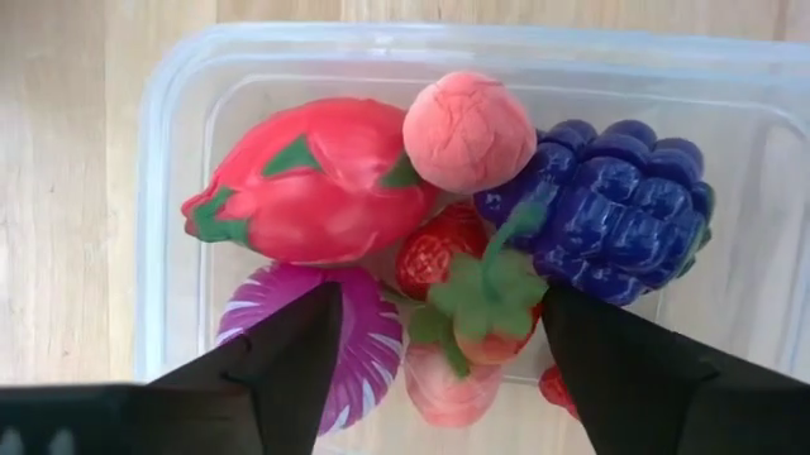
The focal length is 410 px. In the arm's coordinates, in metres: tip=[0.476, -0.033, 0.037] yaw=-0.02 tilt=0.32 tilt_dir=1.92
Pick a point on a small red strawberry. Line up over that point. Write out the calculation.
Small red strawberry: pixel (552, 386)
Going straight down, the gripper lands at: (446, 303)
Offset right in the image ≈ 0.035 m
Offset up in the image ≈ -0.032 m
Image right, in the arm's axes = (cos(yaw), sin(yaw)) = (cos(-0.02), sin(-0.02)) = (1.000, -0.020)
Image up, in the arm's axes = (-sin(yaw), cos(yaw)) = (0.020, 1.000)
Move = offset right × image right + offset up × image up = 0.035 × (1.000, -0.020) + (-0.032) × (0.020, 1.000) = (0.034, -0.033) m
Goal = tip + move = (0.476, -0.033) + (0.034, -0.033) = (0.510, -0.066) m
Distance to move = √(0.034² + (-0.033)²) = 0.047 m
Lined up before moving (within 0.02 m)? 0.047 ≥ 0.02, so no
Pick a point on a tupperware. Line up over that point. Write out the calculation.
Tupperware: pixel (718, 90)
Going straight down, the gripper lands at: (446, 303)
Offset right in the image ≈ 0.086 m
Offset up in the image ≈ 0.063 m
Image right, in the arm's axes = (cos(yaw), sin(yaw)) = (cos(-0.02), sin(-0.02)) = (1.000, -0.020)
Image up, in the arm's axes = (-sin(yaw), cos(yaw)) = (0.020, 1.000)
Move = offset right × image right + offset up × image up = 0.086 × (1.000, -0.020) + 0.063 × (0.020, 1.000) = (0.087, 0.061) m
Goal = tip + move = (0.476, -0.033) + (0.087, 0.061) = (0.563, 0.028) m
Distance to move = √(0.087² + 0.061²) = 0.106 m
Lined up before moving (within 0.02 m)? 0.106 ≥ 0.02, so no
